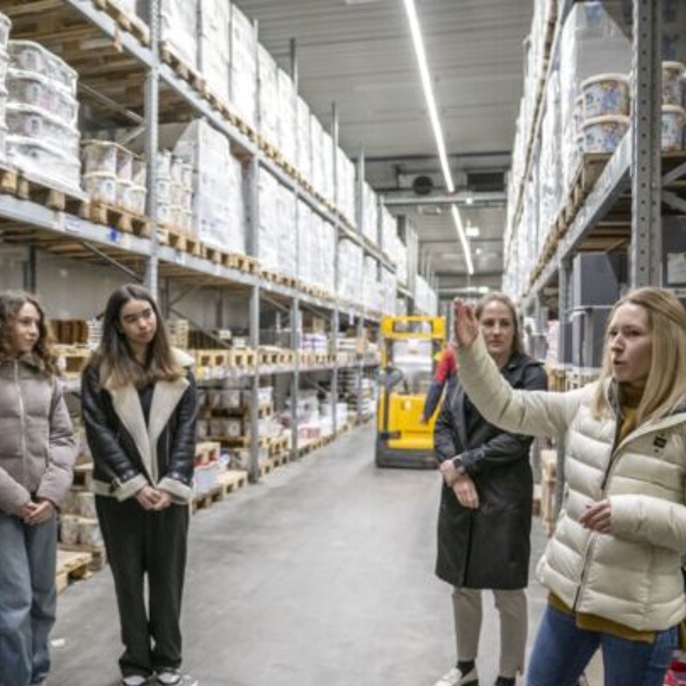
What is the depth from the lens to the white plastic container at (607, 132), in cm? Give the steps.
Edge pixels: (580, 129), (628, 129)
Physical span parallel to the image plane: about 23.9 cm
Span in the image = 628 - 580 = 48 px
Focal length: about 790 px
Distance = focal length * physical span / span in the image = 790 * 23.9 / 48 = 393.4 cm
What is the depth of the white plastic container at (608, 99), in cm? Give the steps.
Edge pixels: (580, 96), (629, 96)
Physical span parallel to the image plane: about 25.0 cm
Span in the image = 629 - 580 = 49 px
Distance = focal length * physical span / span in the image = 790 * 25.0 / 49 = 403.1 cm
